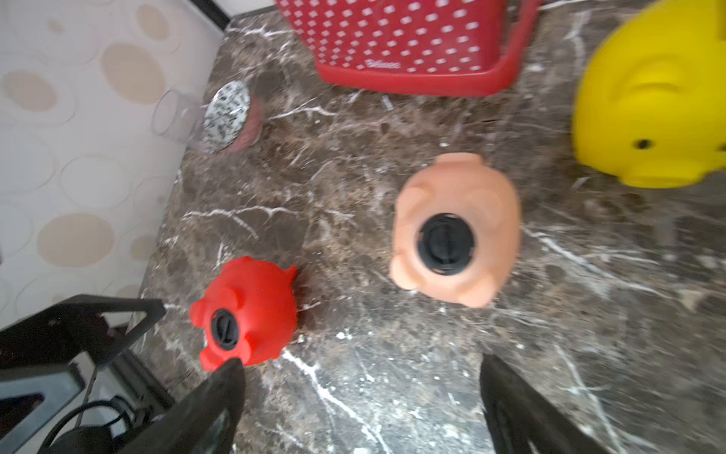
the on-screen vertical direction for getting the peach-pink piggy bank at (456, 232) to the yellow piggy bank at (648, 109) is up
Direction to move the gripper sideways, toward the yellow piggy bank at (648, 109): right.
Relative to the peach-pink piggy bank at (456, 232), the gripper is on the left.
